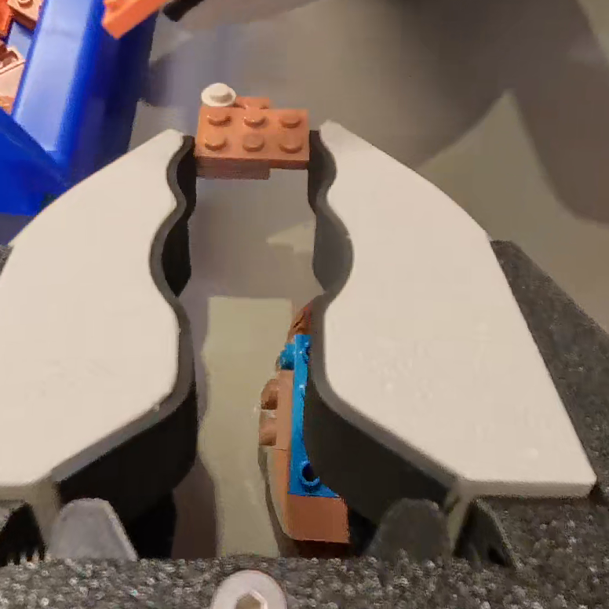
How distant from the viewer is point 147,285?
86 mm

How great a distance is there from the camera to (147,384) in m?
0.07

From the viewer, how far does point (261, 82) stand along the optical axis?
20.3 centimetres

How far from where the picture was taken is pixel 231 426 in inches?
6.93
